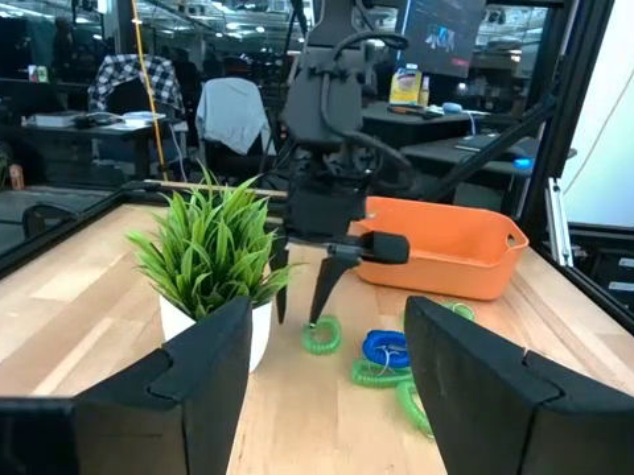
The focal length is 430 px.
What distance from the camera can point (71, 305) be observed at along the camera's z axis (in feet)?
1.415

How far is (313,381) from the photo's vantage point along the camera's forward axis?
0.360 metres

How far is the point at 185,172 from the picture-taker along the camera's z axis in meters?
1.366

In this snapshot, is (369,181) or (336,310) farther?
(336,310)

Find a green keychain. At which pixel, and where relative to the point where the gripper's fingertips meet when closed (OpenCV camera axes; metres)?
(321, 335), offset (0.000, 0.077, 0.316)

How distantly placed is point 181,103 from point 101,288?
107.3cm

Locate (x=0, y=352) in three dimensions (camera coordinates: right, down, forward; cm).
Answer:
(-27.5, 10.0, 35.1)

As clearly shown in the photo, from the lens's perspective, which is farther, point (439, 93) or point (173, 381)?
point (439, 93)

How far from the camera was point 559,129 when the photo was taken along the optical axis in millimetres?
681

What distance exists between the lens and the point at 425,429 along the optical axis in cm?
32.0

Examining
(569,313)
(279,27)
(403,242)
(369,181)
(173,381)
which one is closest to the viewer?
(173,381)

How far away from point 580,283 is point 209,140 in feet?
3.791

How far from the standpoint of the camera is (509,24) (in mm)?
2529

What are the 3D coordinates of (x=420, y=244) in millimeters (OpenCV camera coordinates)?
(153, 11, 647)

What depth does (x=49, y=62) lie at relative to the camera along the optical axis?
9.507ft

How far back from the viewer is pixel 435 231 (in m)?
0.638

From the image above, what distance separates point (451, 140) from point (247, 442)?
1.291 meters

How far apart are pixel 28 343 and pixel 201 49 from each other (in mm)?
3025
